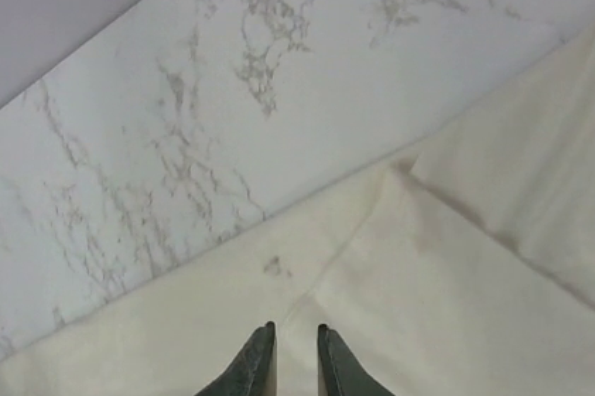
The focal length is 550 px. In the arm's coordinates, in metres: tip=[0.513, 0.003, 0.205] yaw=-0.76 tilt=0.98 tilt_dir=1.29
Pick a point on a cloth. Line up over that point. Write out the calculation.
Cloth: at (542, 272)
Spot straight below the gripper: (490, 290)
Error right in the picture ≈ 0.027 m
Error up in the picture ≈ 0.011 m
Picture right, in the arm's axes = (cos(yaw), sin(yaw)) = (cos(-0.76), sin(-0.76)) = (0.725, -0.689)
Picture up, in the arm's axes = (-sin(yaw), cos(yaw)) = (0.689, 0.725)
Move = error right × picture right + error up × picture up = 0.027 × (0.725, -0.689) + 0.011 × (0.689, 0.725) = (0.027, -0.011) m
Target = tip + move = (0.513, 0.003) + (0.027, -0.011) = (0.540, -0.008) m
Length of the move = √(0.027² + (-0.011)²) = 0.029 m
Already lined up (within 0.02 m)? 0.029 ≥ 0.02, so no
